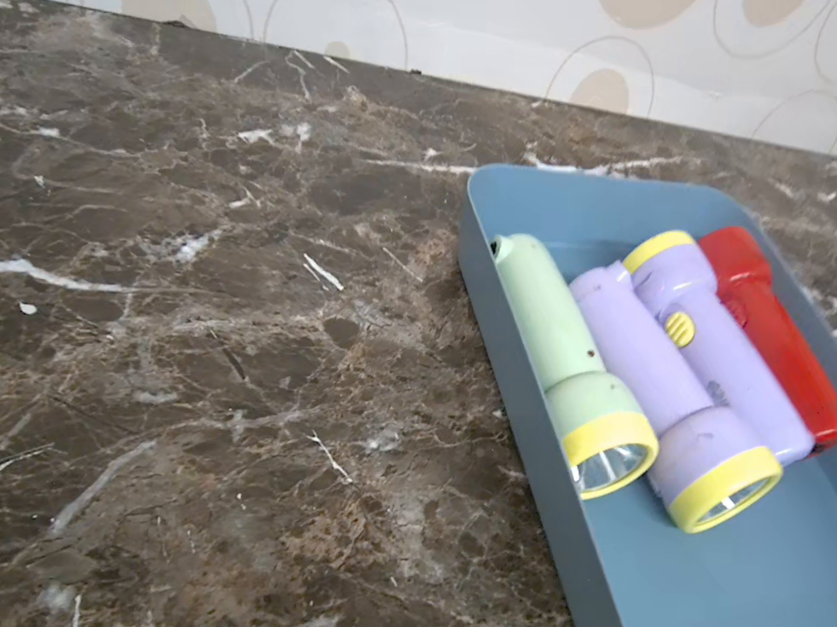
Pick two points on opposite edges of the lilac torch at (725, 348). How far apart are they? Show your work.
True size ≈ 12.1 cm
Endpoints: (646, 242), (805, 457)
Size in the image = sqrt((805 - 646)^2 + (457 - 242)^2) = 267 px
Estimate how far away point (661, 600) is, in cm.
23.2
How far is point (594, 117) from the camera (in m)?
0.45
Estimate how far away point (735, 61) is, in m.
0.50
